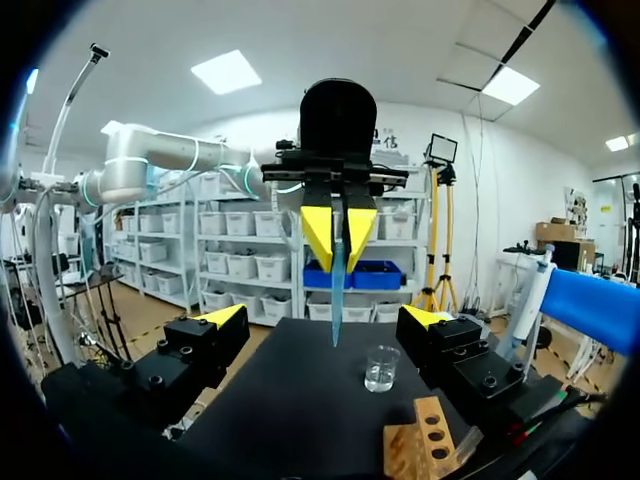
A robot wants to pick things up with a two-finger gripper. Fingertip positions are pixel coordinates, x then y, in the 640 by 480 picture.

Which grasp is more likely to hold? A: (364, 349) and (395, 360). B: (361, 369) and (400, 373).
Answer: B

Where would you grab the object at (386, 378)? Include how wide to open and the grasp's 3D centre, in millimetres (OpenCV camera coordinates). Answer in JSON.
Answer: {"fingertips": [[361, 364], [402, 367]], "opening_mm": 83, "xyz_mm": [113, 260, 343]}

